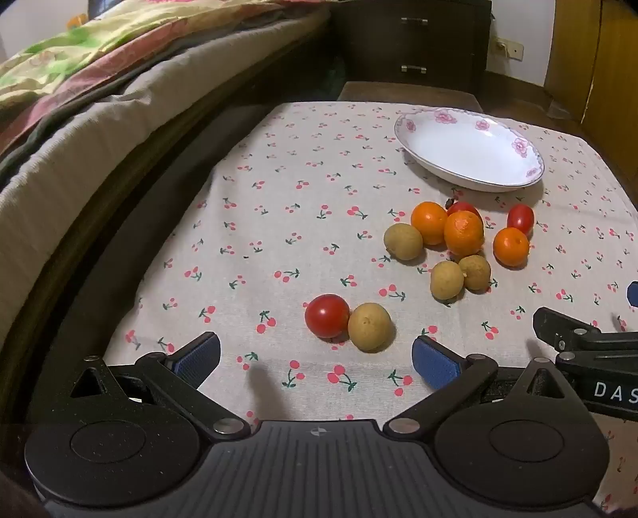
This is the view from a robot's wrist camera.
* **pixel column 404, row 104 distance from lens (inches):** 16.8
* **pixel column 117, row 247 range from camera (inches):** 8.3
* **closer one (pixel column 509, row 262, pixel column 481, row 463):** pixel column 481, row 463
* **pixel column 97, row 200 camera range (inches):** 7.9
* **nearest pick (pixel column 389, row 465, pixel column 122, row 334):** pixel column 389, row 465
